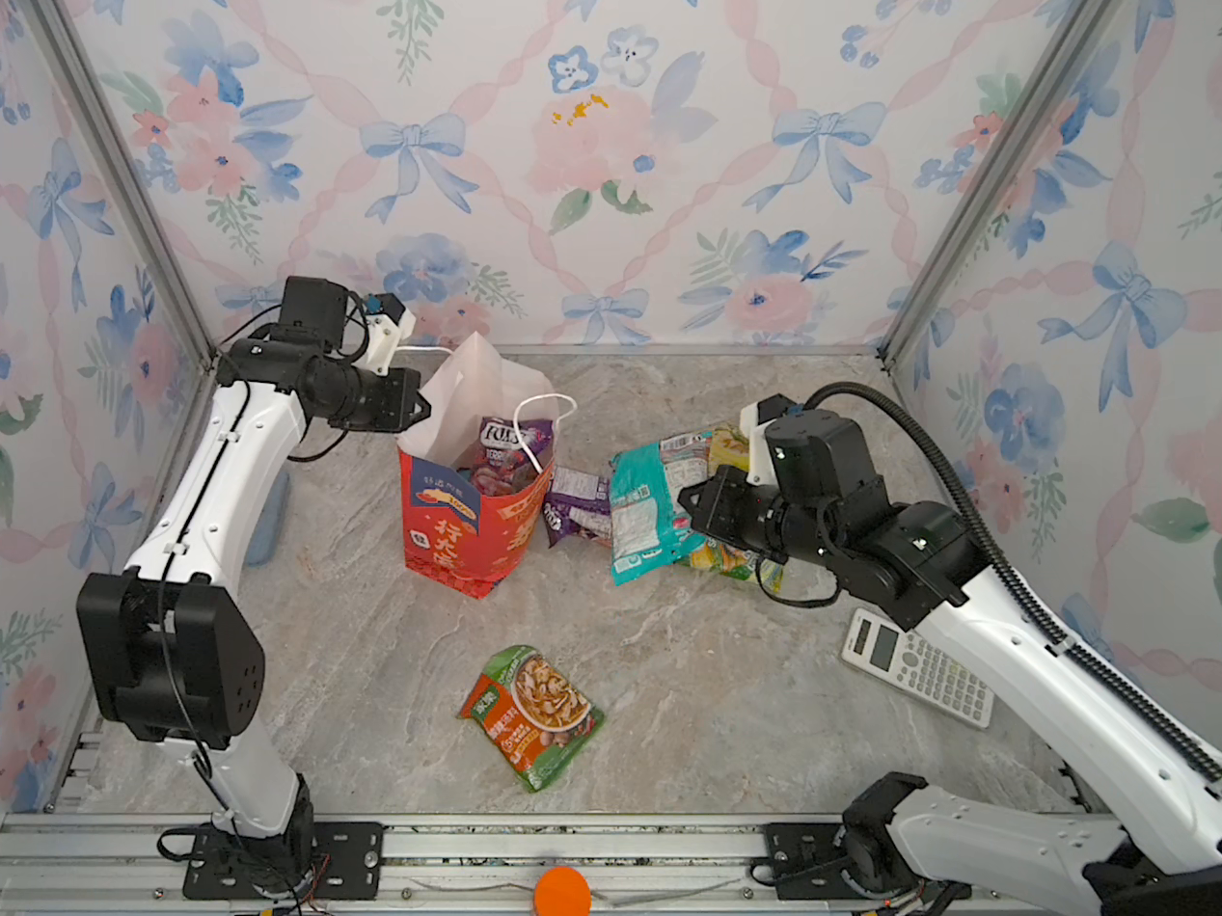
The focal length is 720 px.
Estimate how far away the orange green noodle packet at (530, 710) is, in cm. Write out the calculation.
Opposite edges: (495, 745), (565, 676)
Actual size ≈ 11.6 cm
Size in the image = sqrt((565 - 495)^2 + (745 - 676)^2) = 98 px
Distance from the camera = focal length * actual size / size in the image = 720 * 11.6 / 98 = 85.2 cm
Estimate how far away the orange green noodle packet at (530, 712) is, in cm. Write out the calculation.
Opposite edges: (484, 667), (575, 758)
Actual size ≈ 14.6 cm
Size in the image = sqrt((575 - 484)^2 + (758 - 667)^2) = 129 px
Distance from the camera = focal length * actual size / size in the image = 720 * 14.6 / 129 = 81.5 cm
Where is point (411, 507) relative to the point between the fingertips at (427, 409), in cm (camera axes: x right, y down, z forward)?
-1.8, 11.4, -0.7
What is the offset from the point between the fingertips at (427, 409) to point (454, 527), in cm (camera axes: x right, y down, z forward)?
3.2, 13.8, -0.4
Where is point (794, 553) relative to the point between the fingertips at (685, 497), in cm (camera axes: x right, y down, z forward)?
5.3, 3.2, -15.3
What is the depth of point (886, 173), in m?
1.02
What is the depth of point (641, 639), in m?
0.91
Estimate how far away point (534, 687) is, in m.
0.87
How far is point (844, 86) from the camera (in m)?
0.92
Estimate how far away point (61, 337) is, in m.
0.88
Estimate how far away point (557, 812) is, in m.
0.79
